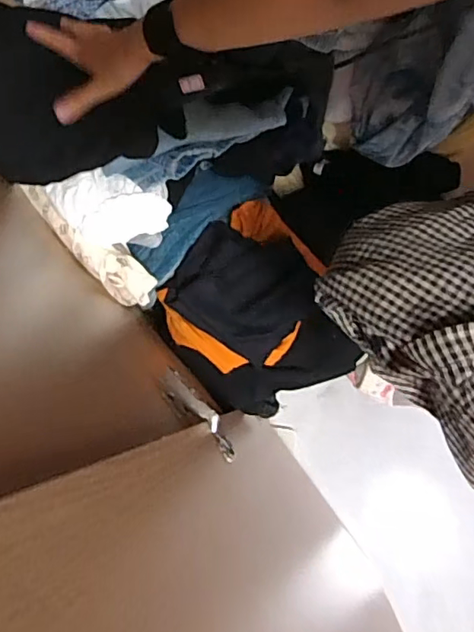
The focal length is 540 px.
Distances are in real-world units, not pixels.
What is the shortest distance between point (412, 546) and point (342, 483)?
179 millimetres

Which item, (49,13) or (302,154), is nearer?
(49,13)

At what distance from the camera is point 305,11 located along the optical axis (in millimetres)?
375

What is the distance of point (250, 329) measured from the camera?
78.1 centimetres

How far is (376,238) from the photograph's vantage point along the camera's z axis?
1.359 feet

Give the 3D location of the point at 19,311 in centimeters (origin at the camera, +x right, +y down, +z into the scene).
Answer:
(-24.1, -1.3, 60.0)

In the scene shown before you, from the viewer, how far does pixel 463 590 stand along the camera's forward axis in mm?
1209

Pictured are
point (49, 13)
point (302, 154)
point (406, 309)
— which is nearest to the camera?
point (406, 309)

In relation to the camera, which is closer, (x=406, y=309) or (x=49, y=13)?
(x=406, y=309)

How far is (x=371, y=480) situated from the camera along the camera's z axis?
124.3 cm

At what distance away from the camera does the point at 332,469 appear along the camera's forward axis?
1239 millimetres

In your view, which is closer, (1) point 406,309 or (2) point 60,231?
(1) point 406,309

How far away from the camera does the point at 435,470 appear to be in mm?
1254

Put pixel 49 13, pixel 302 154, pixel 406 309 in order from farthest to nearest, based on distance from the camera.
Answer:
pixel 302 154
pixel 49 13
pixel 406 309

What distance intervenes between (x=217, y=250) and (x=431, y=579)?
2.829 ft

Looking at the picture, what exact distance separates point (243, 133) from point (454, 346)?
0.42 meters

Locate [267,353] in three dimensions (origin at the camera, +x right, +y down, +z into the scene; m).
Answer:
(0.044, 0.042, 0.808)

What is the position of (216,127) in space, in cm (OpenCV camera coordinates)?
(-2.6, -23.8, 63.0)

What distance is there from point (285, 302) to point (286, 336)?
0.179 feet

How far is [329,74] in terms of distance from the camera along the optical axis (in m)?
0.75

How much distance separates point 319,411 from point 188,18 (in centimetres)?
98.9

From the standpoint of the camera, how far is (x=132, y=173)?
23.50 inches

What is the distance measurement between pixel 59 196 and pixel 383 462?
941mm
